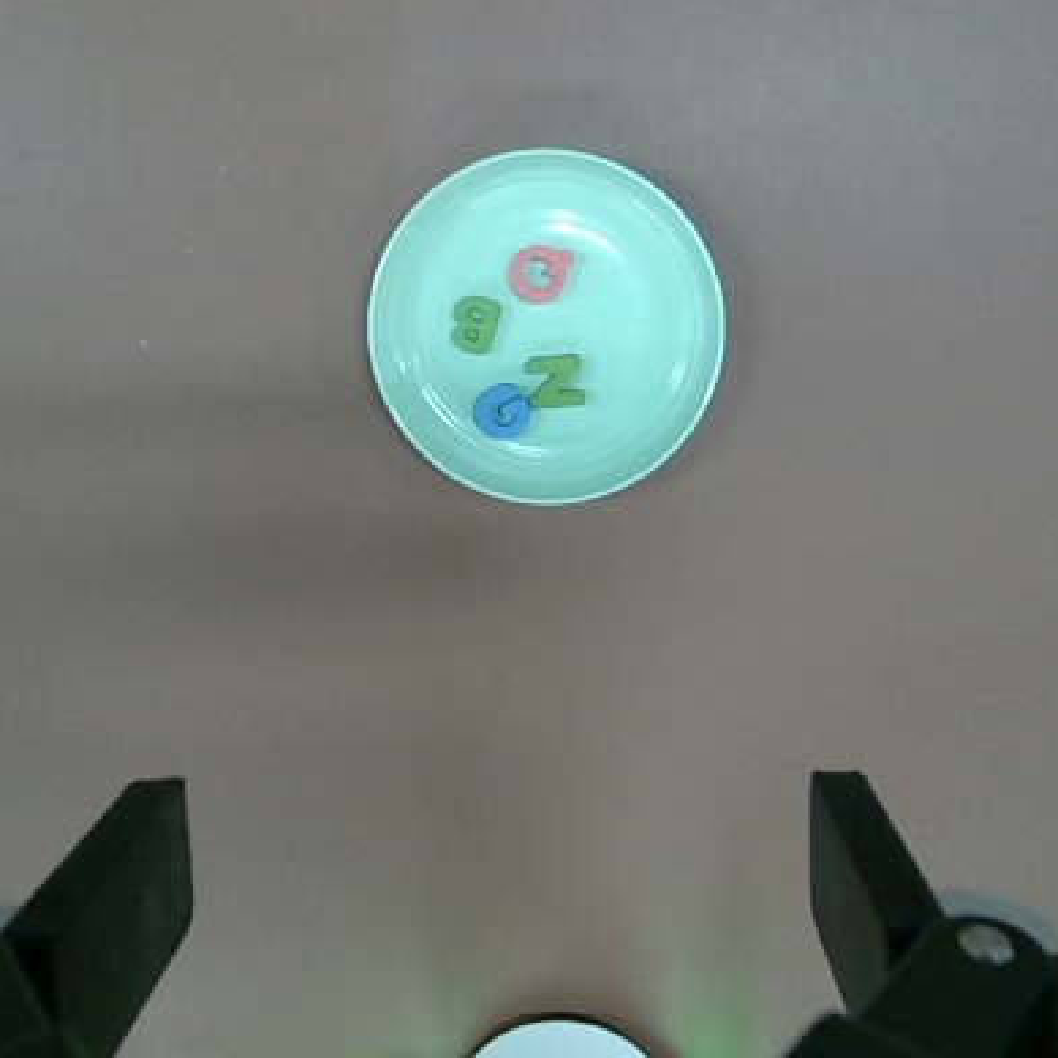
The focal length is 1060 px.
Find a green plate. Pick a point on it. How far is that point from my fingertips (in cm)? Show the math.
Where the fingertips would meet: pixel (499, 792), depth: about 16.4 cm
Green plate: pixel (548, 311), depth: about 60.3 cm
Forward = object depth - fingertip depth = 60.3 - 16.4 = 43.9 cm
Right of the fingertips: about -0.1 cm
Down from the fingertips: about -11.6 cm
Distance = sqrt(forward^2 + right^2 + down^2) = sqrt(43.9^2 + (-0.1)^2 + (-11.6)^2) = 45.4 cm
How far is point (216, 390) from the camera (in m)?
0.62
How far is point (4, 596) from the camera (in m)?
0.65
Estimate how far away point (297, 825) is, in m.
0.67
